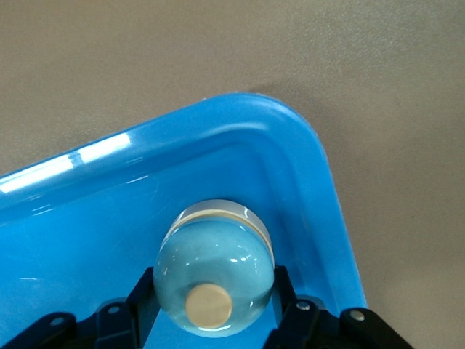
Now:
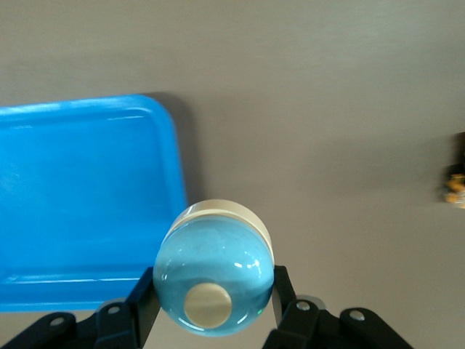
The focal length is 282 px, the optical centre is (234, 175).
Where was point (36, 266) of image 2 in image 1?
out of view
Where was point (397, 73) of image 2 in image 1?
out of view
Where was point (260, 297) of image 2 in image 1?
moved
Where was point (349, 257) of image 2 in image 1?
out of view
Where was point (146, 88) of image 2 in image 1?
[221, 90]
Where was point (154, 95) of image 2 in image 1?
hidden
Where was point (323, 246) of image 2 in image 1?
out of view
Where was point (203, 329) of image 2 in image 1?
moved
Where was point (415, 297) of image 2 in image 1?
out of view
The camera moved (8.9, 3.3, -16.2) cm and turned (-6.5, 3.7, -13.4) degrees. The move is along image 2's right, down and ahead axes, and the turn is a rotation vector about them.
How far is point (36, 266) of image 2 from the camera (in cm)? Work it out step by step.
Same point in image 1: out of view, so can't triangulate
Depth ≈ 38.3 cm
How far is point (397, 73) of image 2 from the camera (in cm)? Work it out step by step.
Same point in image 1: out of view, so can't triangulate
Depth ≈ 27.6 cm
